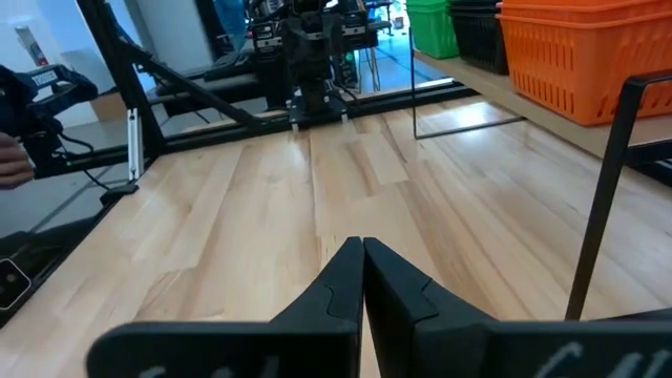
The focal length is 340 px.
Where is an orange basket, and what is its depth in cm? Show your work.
Location: (574, 59)
Opposite edges: (584, 25), (586, 125)
Apparent size = √((586 - 584)² + (125 - 25)²) = 100 px
Physical size ≈ 5.4 cm
Distance = focal length × physical size / apparent size = 340 × 5.4 / 100 = 18.4 cm
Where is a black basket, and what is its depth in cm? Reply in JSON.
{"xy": [477, 26], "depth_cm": 31.8}
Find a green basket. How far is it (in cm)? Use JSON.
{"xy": [435, 40], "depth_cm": 40.7}
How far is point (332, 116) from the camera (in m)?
0.714
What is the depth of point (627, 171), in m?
0.414
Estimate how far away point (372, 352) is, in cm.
26.1
